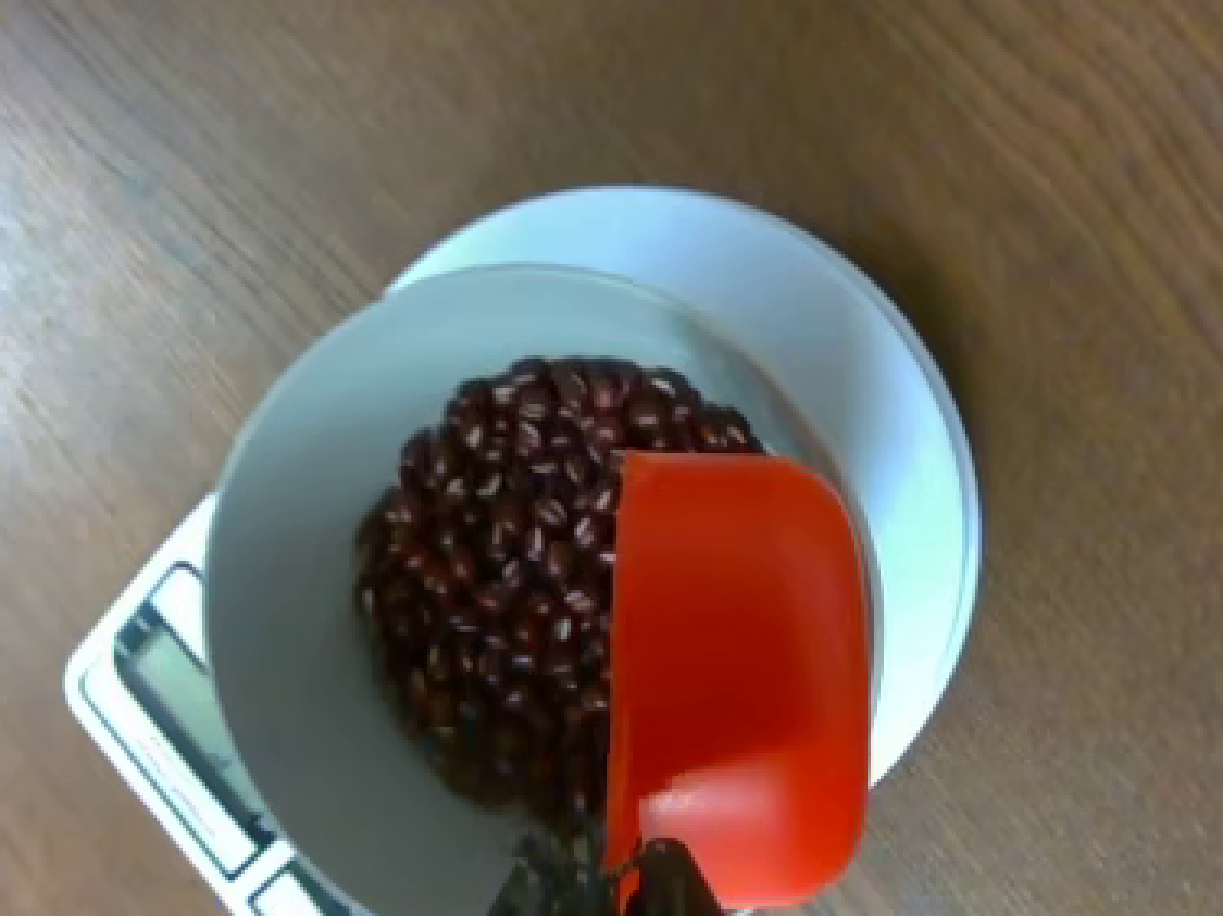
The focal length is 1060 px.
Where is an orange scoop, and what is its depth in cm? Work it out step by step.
Location: (738, 591)
Edges: (613, 678), (867, 686)
Span in the image = √((867 − 613)² + (686 − 678)²) = 254 px
True span ≈ 2.9 cm
Distance from the camera = focal length × true span / span in the image = 1060 × 2.9 / 254 = 12.1 cm
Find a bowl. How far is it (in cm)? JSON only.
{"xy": [396, 842], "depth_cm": 20.3}
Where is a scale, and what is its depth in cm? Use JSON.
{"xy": [709, 249], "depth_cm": 21.3}
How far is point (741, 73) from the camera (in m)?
0.247
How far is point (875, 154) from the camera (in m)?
0.241
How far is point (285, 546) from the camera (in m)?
0.205
